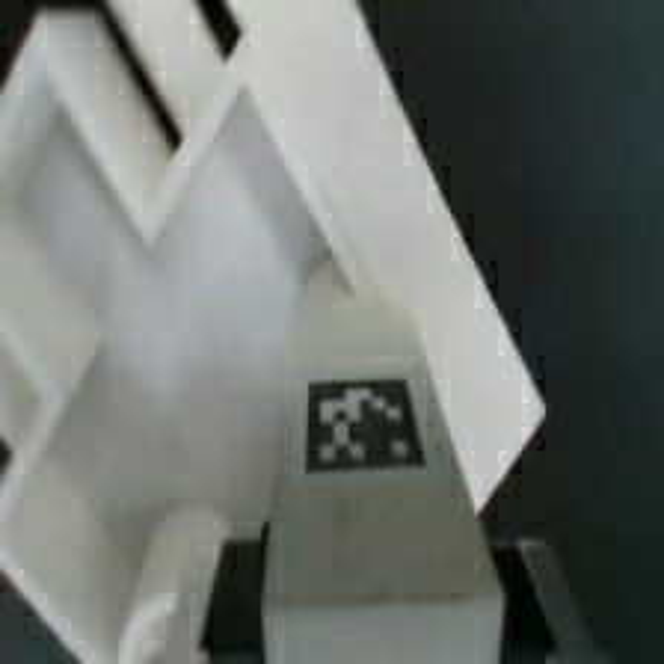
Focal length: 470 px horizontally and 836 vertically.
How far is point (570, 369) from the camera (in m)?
0.15
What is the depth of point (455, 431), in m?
0.12
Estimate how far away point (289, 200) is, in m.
0.14
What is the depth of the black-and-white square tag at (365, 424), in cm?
8.1
